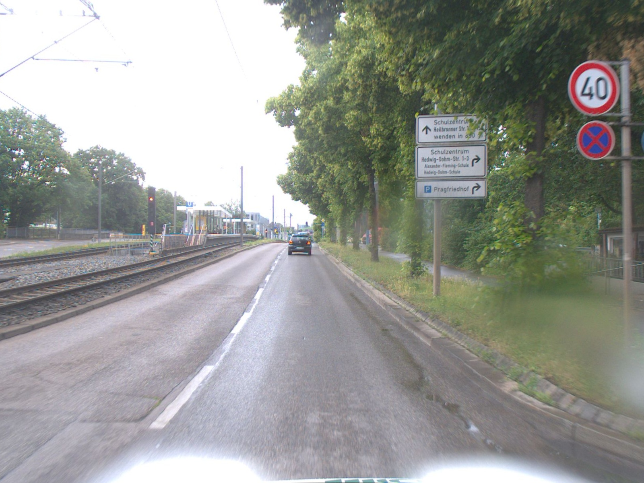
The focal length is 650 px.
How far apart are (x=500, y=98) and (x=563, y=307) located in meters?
3.50

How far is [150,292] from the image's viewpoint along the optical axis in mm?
17648

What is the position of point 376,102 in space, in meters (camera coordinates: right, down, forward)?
(1.63, -4.00, 19.49)

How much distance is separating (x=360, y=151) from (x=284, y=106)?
456 cm

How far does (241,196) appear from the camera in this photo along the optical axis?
62.3 m

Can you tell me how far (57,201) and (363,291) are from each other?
65.5 m

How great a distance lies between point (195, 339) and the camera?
1032 centimetres

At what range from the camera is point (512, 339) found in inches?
333

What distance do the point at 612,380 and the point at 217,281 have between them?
1699 centimetres

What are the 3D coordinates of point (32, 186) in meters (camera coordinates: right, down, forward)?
(-32.01, -5.77, 72.99)

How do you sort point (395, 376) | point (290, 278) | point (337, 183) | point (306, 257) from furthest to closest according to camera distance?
point (337, 183) → point (306, 257) → point (290, 278) → point (395, 376)

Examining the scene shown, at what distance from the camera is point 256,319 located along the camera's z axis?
12.9 m

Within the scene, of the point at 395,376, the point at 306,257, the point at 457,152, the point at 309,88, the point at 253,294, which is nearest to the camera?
the point at 395,376

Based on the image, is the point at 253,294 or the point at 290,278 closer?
the point at 253,294

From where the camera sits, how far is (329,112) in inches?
866

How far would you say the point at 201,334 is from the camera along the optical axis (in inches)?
430

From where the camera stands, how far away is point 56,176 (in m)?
75.8

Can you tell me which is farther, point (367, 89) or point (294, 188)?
point (294, 188)

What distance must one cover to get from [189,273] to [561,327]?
57.8ft

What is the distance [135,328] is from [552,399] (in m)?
7.58

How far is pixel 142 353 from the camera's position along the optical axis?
354 inches

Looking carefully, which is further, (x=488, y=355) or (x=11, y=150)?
(x=11, y=150)

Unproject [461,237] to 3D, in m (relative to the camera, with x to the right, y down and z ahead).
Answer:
(6.68, -0.18, 30.99)
